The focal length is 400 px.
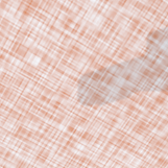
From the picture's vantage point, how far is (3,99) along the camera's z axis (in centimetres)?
22.5

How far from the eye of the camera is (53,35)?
0.22m

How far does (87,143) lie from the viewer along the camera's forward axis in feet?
0.79

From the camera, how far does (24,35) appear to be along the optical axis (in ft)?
0.71
